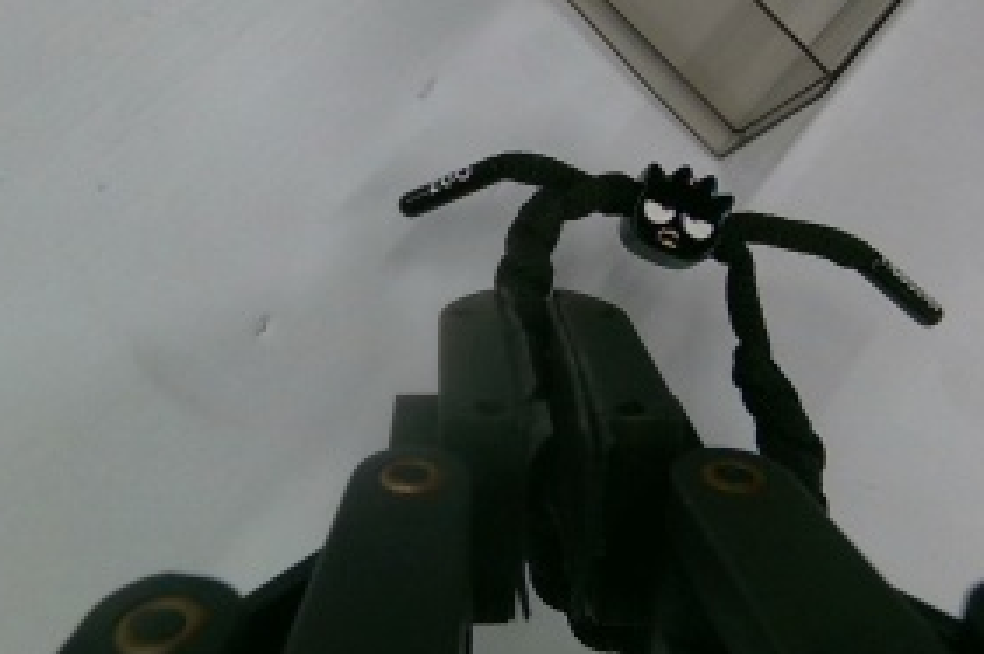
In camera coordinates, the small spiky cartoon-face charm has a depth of 11 centimeters.
